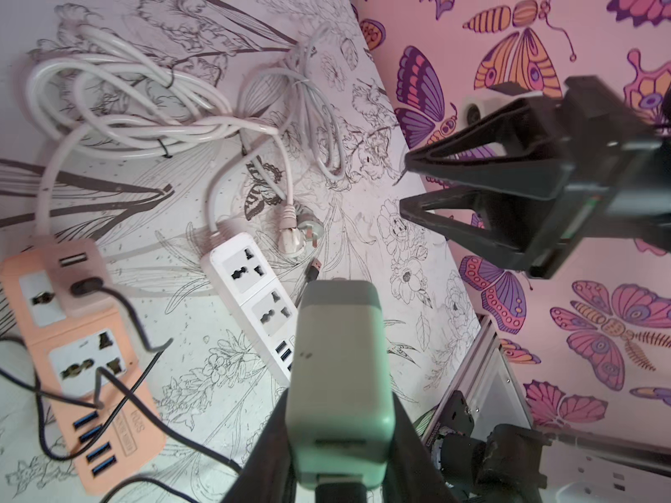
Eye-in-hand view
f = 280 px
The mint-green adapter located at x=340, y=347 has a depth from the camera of 7.7 centimeters.
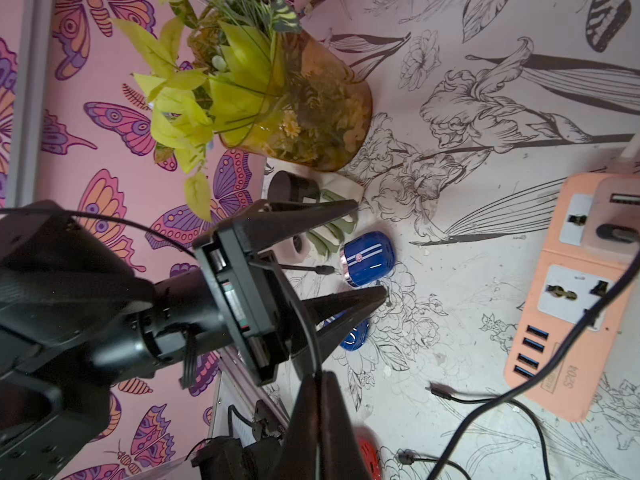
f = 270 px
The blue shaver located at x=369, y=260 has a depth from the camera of 32.9 centimeters.
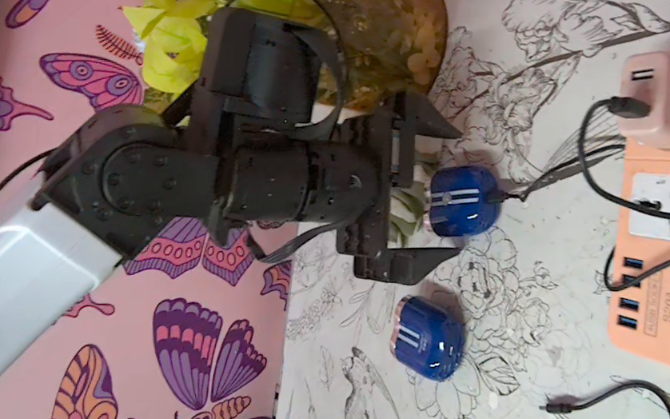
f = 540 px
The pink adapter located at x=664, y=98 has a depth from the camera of 23.5 centimeters.
